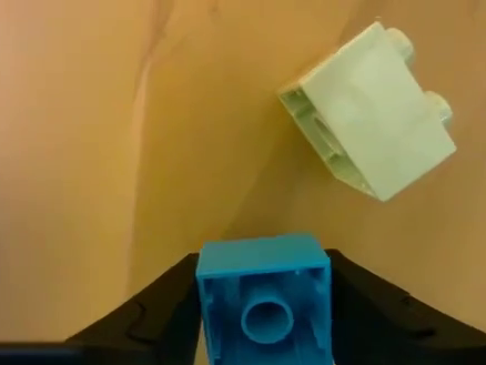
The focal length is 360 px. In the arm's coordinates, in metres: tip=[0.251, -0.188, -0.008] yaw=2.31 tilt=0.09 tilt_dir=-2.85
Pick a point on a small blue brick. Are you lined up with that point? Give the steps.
Small blue brick: at (263, 276)
Going straight down, the gripper lands at: (259, 266)
Error right in the image ≈ -0.002 m
Error up in the image ≈ 0.006 m (measured in the arm's xy plane; from this camera angle, the point appears below the landing spot)
Image right, in the arm's axes = (cos(yaw), sin(yaw)) = (cos(2.31), sin(2.31)) = (-0.674, 0.739)
Image up, in the arm's axes = (-sin(yaw), cos(yaw)) = (-0.739, -0.674)
Move = error right · image right + error up · image up = -0.002 · (-0.674, 0.739) + 0.006 · (-0.739, -0.674) = (-0.003, -0.006) m
New position = tip + move = (0.251, -0.188) + (-0.003, -0.006) = (0.248, -0.194) m
Distance to move = √((-0.003)² + (-0.006)²) = 0.007 m
Lined up (within 0.02 m)? 0.007 < 0.02, so yes
